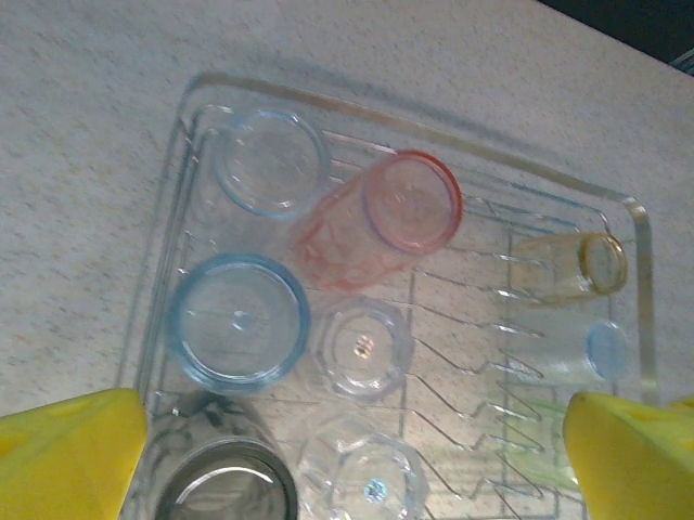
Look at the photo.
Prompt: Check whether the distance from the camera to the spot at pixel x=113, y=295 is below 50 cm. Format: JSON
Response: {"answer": true}

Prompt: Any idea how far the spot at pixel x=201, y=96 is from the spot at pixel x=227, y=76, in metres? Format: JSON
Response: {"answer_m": 0.032}

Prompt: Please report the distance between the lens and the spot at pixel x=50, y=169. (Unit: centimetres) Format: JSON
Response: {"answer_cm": 31.9}

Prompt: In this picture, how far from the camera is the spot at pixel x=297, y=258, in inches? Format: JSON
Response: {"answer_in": 13.9}

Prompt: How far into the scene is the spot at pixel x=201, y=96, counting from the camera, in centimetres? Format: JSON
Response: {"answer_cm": 37.0}

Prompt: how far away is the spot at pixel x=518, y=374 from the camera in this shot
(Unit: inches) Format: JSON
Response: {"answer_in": 17.1}

